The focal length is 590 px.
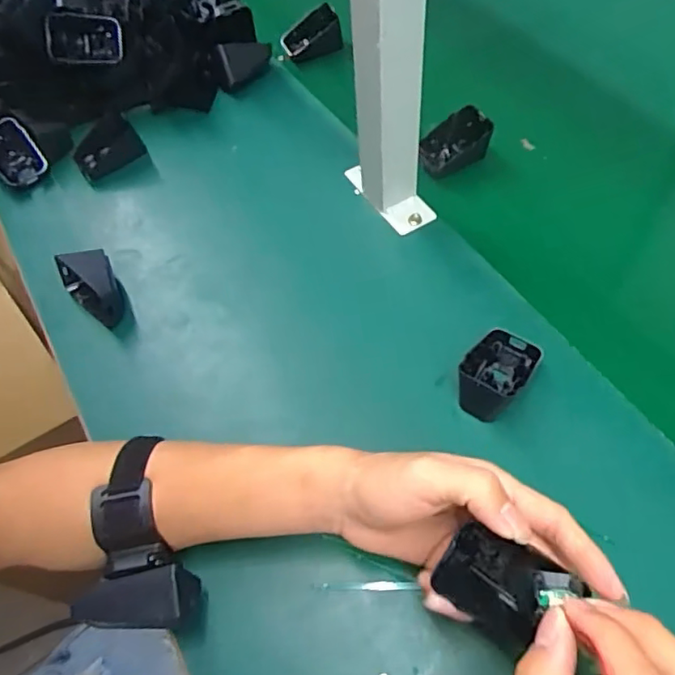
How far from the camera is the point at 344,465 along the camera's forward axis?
34.1 cm

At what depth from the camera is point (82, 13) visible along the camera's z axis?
0.569 metres

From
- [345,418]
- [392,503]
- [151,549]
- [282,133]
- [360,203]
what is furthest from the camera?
[282,133]

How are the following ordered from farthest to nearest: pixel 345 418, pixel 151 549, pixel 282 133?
1. pixel 282 133
2. pixel 345 418
3. pixel 151 549

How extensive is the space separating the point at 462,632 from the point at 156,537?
19.5 centimetres

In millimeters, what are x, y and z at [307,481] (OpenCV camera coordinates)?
(-18, 84, 347)

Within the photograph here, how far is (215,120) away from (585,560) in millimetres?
544

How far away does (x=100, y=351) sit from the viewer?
1.598 feet

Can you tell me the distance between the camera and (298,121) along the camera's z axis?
2.055 ft

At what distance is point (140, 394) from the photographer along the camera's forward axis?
1.536ft

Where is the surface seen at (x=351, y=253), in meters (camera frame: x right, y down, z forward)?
(0.013, -0.077, 0.542)

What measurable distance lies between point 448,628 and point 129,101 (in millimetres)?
582

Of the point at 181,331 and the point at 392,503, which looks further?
the point at 181,331

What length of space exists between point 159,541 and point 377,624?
145mm

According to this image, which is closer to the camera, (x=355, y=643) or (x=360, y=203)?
(x=355, y=643)

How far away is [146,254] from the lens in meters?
0.537

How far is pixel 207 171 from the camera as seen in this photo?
1.960 feet

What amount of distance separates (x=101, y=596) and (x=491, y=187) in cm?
49.5

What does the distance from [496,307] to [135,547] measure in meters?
0.328

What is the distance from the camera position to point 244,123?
24.79 inches

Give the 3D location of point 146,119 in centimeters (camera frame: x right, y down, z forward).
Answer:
(-20.3, -23.3, 63.0)

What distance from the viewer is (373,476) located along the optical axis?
320mm

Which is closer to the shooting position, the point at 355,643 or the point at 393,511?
the point at 393,511
